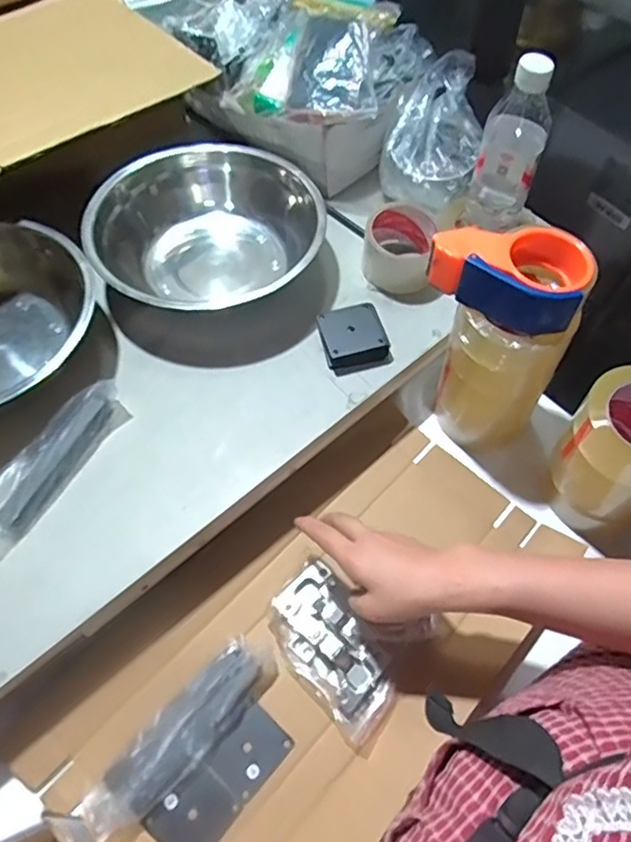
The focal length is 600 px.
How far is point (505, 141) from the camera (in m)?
0.61
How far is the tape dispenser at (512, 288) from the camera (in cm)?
55.0
